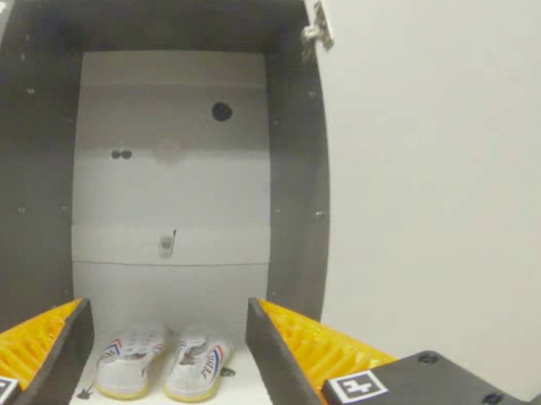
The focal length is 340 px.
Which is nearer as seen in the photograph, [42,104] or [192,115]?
[42,104]

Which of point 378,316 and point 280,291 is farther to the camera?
point 280,291

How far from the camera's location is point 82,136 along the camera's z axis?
50.6cm

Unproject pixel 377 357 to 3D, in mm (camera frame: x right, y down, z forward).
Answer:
(40, 60, 99)

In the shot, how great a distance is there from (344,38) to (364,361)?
315mm

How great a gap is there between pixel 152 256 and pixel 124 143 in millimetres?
233

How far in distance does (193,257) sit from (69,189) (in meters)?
0.254

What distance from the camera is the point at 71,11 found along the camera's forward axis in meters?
0.296

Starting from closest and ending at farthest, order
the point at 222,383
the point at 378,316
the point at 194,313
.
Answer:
1. the point at 378,316
2. the point at 222,383
3. the point at 194,313

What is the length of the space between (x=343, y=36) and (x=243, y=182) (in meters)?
0.352

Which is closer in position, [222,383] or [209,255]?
[222,383]

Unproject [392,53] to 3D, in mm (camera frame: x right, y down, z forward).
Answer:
(106, -129, 232)

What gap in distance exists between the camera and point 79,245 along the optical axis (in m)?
0.517

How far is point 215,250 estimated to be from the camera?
1.908 ft

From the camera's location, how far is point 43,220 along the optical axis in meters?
0.372

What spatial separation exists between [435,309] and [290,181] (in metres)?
0.325

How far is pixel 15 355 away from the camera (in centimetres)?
7.6

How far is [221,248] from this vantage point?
0.584 meters

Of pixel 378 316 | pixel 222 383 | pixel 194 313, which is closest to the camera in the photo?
pixel 378 316

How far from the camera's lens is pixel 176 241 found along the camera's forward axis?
56.3cm

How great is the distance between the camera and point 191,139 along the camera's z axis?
0.558 metres

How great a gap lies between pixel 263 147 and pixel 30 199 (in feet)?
1.305

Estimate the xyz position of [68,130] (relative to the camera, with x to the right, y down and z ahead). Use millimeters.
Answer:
(-324, -133, 460)
